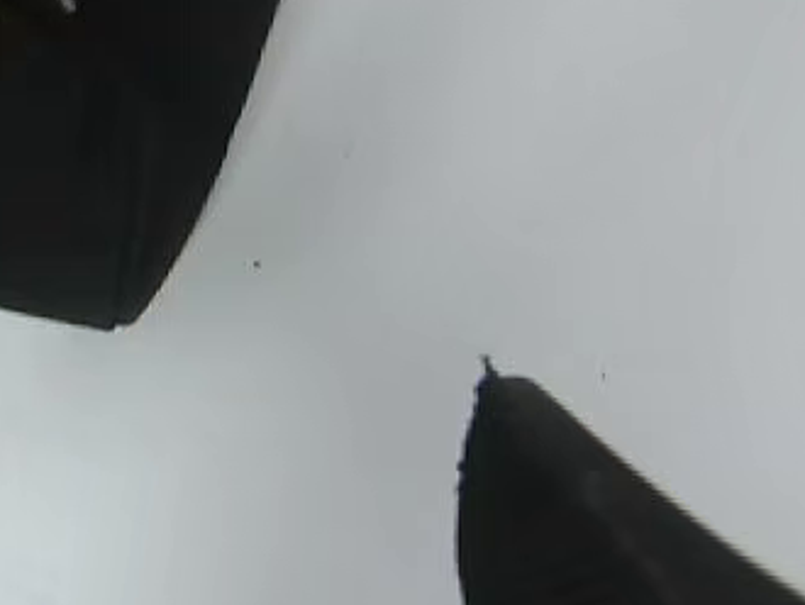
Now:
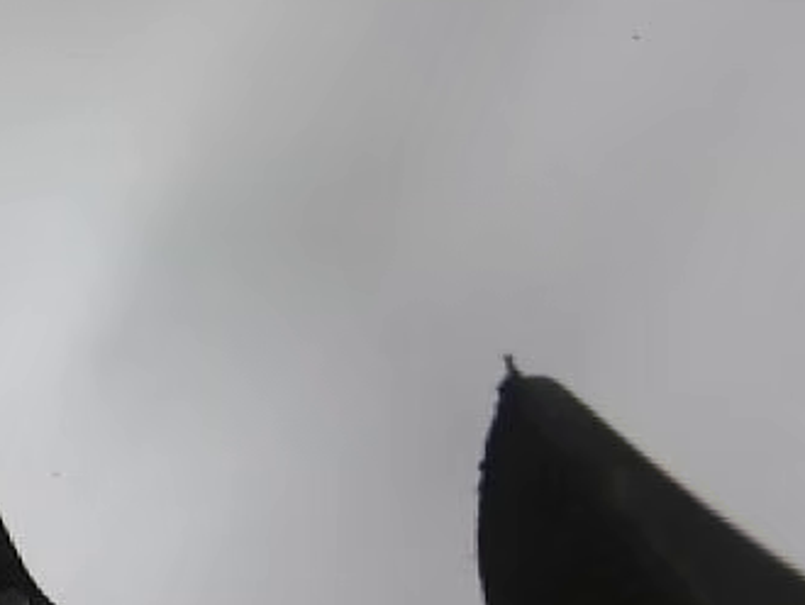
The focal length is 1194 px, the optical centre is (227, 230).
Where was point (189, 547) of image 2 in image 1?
out of view
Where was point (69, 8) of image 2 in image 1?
out of view
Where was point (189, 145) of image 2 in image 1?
[77, 524]
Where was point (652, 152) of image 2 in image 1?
hidden
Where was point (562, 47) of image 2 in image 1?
[416, 450]
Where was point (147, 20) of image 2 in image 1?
[45, 408]
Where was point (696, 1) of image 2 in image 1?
hidden
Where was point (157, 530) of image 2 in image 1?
out of view
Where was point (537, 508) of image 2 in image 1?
on the gripper
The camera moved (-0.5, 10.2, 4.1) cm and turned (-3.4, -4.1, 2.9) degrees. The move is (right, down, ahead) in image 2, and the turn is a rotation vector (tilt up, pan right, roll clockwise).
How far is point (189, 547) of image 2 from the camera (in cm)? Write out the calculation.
Same point in image 1: out of view, so can't triangulate
Depth ≈ 36.7 cm
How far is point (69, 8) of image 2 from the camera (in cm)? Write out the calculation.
Same point in image 1: out of view, so can't triangulate
Depth ≈ 36.7 cm
